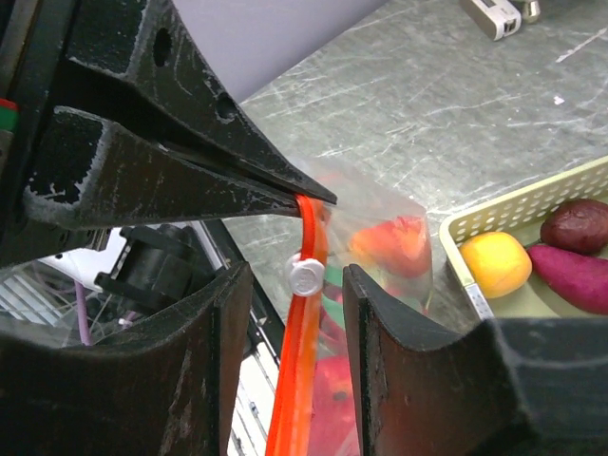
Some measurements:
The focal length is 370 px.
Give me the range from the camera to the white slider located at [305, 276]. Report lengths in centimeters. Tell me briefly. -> Roughly 14.8 cm.
